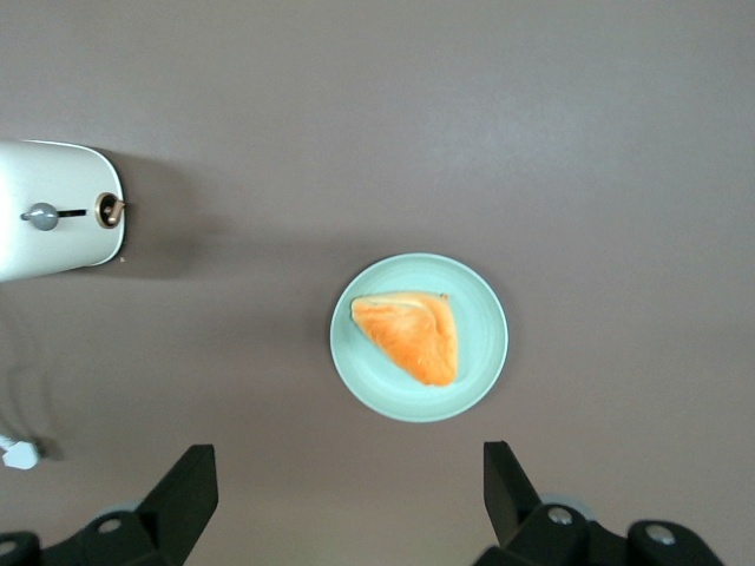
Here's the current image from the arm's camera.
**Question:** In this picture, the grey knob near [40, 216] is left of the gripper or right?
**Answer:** Confirmed: left.

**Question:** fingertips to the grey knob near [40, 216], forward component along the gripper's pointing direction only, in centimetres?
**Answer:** 24.6cm along the approach axis.

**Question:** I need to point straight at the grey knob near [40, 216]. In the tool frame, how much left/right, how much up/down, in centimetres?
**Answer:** It's 28.8cm left and 8.1cm up.

